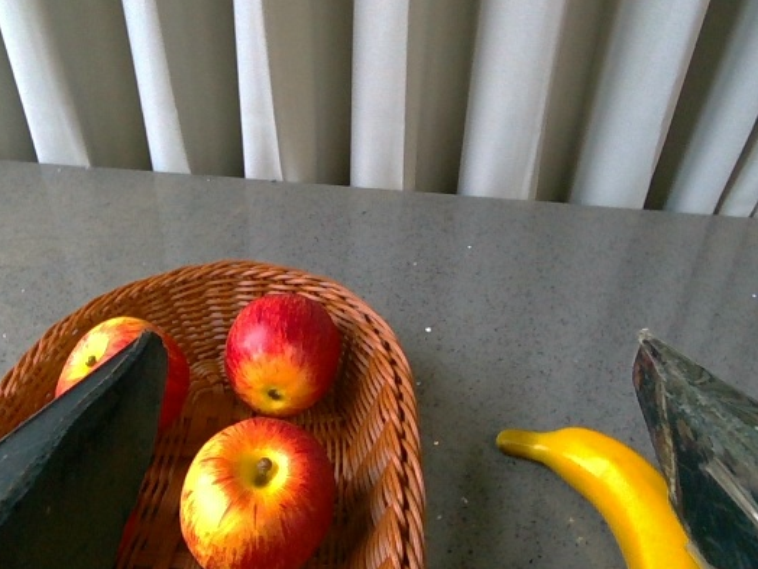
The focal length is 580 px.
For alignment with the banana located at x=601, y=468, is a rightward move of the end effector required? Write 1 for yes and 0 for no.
1

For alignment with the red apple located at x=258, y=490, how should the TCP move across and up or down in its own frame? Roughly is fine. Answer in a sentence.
To center the red apple located at x=258, y=490 on the tool axis, the gripper moves 46 millimeters left and 157 millimeters down.

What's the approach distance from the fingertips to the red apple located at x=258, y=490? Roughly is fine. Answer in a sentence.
The along-axis distance from the fingertips to the red apple located at x=258, y=490 works out to 85 millimeters.

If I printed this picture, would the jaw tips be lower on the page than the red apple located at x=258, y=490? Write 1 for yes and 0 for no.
0.

